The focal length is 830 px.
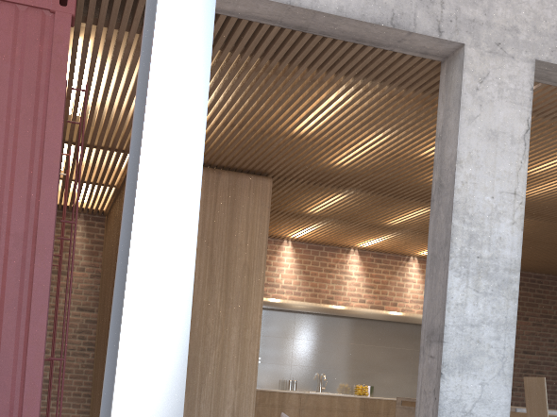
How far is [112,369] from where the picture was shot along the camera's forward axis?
971mm

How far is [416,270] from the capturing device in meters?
13.9

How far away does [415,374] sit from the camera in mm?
13130

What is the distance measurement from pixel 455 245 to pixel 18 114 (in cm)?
274

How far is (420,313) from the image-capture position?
13.8m

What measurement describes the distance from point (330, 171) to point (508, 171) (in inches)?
141

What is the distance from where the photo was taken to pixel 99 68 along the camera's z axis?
665cm

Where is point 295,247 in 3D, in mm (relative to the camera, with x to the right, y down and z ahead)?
(264, 625, 13381)

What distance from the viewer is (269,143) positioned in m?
8.21

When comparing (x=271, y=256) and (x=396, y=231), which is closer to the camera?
(x=396, y=231)

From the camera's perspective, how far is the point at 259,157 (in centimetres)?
873

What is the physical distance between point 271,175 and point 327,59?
3350 millimetres

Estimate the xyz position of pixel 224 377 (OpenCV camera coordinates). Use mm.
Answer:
(-584, 1787, 8690)

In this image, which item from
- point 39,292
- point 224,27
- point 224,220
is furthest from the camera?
point 224,220

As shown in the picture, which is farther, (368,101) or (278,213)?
(278,213)

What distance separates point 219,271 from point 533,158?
3.37 meters

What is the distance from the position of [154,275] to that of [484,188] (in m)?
4.77

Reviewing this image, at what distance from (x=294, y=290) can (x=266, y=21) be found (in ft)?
26.5

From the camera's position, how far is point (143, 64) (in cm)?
105

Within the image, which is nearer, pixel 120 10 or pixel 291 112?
pixel 120 10

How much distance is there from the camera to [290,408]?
11.8m

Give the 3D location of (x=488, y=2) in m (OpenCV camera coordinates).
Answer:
(1.37, -1.32, 5.71)

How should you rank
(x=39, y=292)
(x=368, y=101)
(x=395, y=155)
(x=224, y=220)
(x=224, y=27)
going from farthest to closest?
(x=224, y=220) → (x=395, y=155) → (x=368, y=101) → (x=224, y=27) → (x=39, y=292)
